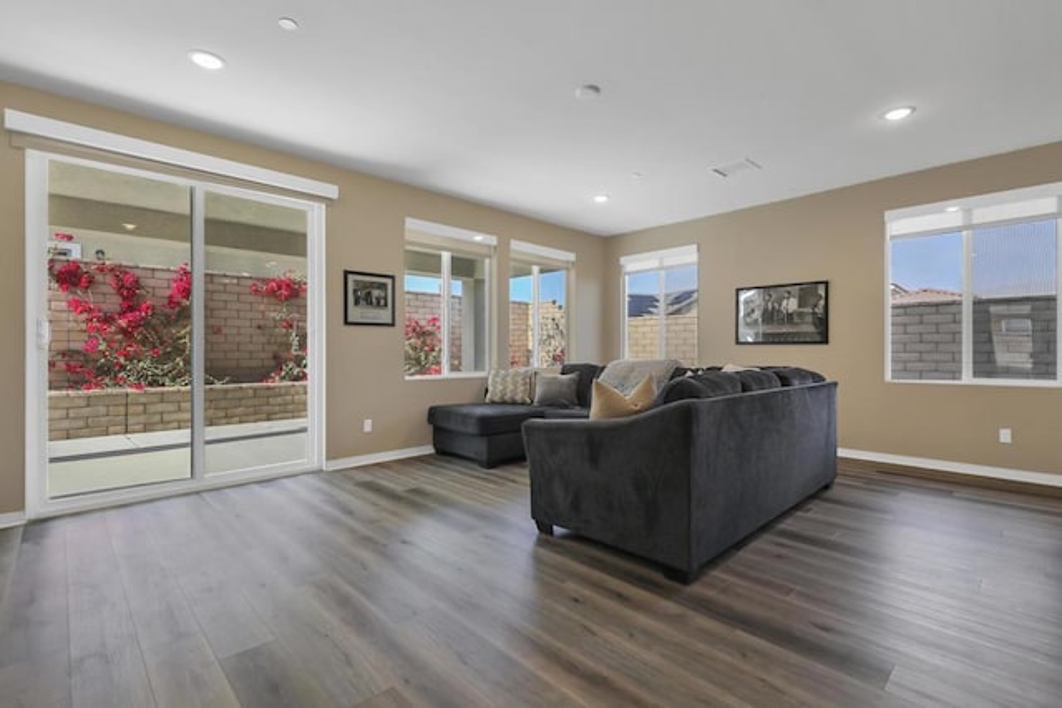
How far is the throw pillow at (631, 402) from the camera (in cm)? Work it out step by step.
Edge pixels: (591, 400), (657, 393)
Real span ~ 35.0 cm
Apparent span = sqrt((657 - 591)**2 + (400 - 393)**2) = 66 px
Focal length ~ 490 px
Distance = focal length * real span / apparent span = 490 * 35.0 / 66 = 259.8 cm
